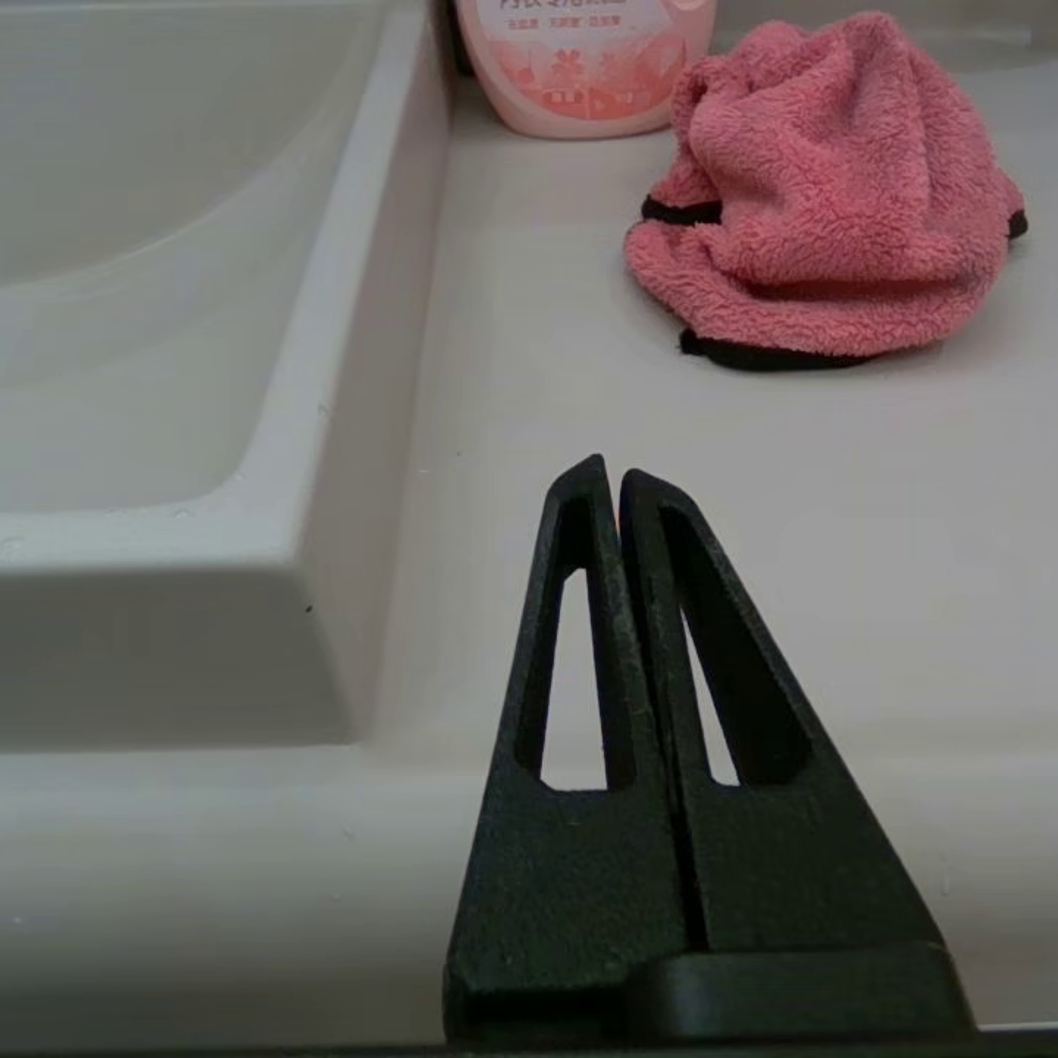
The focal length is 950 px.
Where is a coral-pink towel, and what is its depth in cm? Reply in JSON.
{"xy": [835, 218], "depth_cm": 27.7}
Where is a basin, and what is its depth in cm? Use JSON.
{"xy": [63, 222], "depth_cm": 43.4}
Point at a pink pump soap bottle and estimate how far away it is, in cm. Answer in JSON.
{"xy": [581, 60], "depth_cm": 39.5}
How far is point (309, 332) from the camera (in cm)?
21.9
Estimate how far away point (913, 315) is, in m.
0.28
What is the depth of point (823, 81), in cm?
29.4
